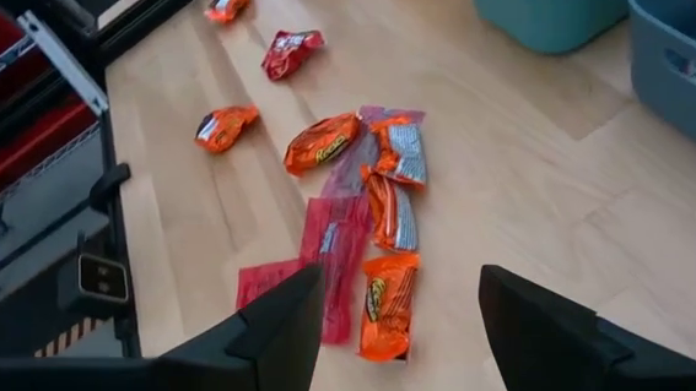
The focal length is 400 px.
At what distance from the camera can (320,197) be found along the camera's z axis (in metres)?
0.329

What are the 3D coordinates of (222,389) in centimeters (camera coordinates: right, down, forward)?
(-1.5, 2.3, 4.7)

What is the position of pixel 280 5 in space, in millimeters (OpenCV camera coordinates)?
(-84, -239, 512)

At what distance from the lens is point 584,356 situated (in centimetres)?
6.1

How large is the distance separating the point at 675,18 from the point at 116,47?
2.277ft

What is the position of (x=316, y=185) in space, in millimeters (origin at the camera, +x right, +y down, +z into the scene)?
(-27, -8, 344)

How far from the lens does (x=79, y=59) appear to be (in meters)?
0.608

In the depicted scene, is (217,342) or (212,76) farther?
(212,76)

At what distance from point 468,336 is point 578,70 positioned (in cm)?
21.3

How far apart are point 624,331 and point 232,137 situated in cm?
38.8

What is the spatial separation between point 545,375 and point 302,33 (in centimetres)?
42.0

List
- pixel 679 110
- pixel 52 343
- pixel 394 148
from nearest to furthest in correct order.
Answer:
pixel 679 110, pixel 394 148, pixel 52 343

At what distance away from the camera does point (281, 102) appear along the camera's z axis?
418 mm

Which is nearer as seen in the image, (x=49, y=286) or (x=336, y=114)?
(x=336, y=114)

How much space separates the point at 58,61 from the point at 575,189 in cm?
65.4

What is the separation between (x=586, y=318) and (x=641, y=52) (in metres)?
0.222

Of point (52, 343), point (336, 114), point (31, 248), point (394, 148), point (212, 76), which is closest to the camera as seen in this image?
point (394, 148)

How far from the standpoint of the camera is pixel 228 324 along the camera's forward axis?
0.229 feet

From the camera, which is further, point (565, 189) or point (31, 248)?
point (31, 248)

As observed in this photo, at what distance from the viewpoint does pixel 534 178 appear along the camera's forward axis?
0.267m

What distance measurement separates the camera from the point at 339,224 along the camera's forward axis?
1.005 ft

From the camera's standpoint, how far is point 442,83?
341 mm

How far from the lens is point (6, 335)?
6.227ft
